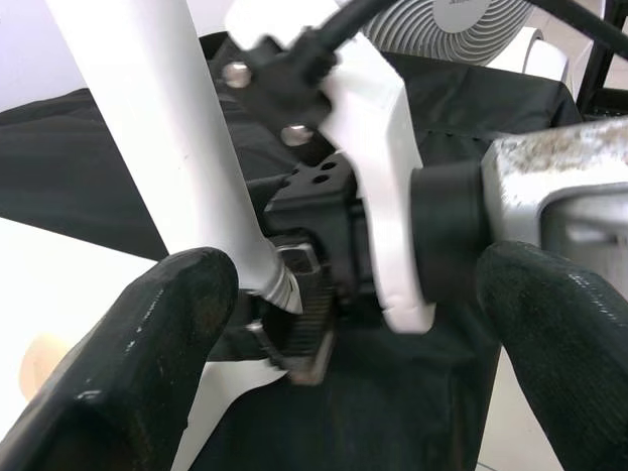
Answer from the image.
From where the picture was taken, the point at (218, 444) is about 17.0 cm away.
The direct distance between the point at (350, 264) and the point at (352, 440) works out to 7.4 cm.
Depth comparison of the point at (352, 440) and the point at (350, 264): the farther is the point at (352, 440).
The distance separating the point at (425, 30) and the point at (249, 230) is roughly 44.5 cm.
From the point at (344, 224) to the point at (166, 460) it is 8.4 cm.
